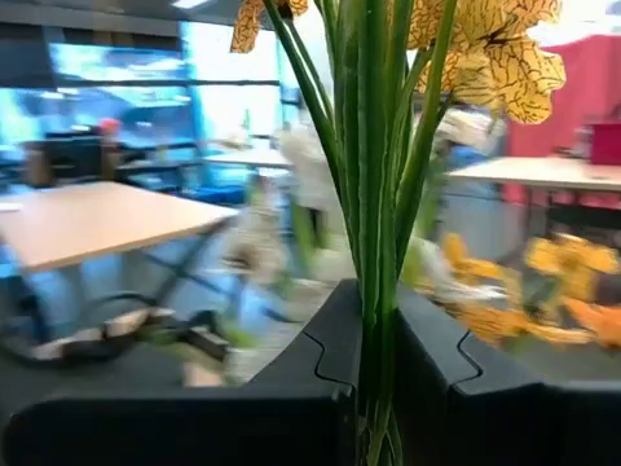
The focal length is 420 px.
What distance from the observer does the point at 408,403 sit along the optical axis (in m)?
0.081

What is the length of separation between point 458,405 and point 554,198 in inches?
95.33

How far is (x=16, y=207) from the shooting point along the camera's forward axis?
2.180m

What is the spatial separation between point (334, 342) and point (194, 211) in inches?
71.29

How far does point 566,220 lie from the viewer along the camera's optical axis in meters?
2.100

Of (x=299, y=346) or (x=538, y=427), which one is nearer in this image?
(x=538, y=427)

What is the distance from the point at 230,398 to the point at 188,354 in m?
0.704

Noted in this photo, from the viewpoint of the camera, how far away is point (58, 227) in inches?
66.77

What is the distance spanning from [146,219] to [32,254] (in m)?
0.444

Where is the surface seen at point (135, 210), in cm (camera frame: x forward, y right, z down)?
(191.6, -77.4, -10.1)

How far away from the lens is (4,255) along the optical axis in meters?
1.456

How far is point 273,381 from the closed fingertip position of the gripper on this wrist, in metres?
0.054

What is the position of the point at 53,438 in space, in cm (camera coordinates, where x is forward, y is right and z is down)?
(3.5, -2.1, 1.7)

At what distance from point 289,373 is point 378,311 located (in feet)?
0.100

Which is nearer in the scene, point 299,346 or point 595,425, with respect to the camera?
point 595,425

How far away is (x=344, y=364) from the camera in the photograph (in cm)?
6.3

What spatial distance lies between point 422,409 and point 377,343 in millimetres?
19

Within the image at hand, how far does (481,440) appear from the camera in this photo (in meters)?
0.051

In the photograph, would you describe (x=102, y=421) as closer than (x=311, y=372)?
Yes

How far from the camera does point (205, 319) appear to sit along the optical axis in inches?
29.58

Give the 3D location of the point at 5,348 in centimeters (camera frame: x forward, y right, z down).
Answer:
(31.0, -21.5, 8.2)

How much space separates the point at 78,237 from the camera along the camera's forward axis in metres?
1.511

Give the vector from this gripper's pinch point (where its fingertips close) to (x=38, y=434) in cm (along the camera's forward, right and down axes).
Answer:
(-7.3, -4.0, -0.2)
